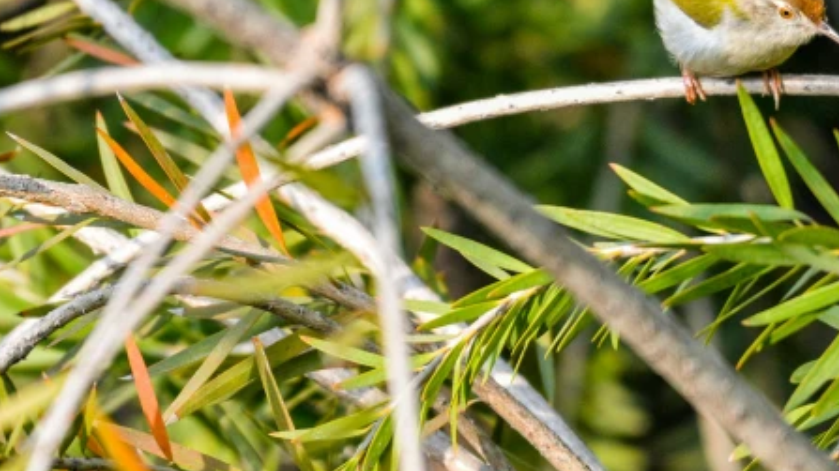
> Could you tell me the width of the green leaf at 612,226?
0.6 cm
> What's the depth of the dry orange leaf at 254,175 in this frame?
53.3 cm
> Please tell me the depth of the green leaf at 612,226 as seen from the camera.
55.5 cm
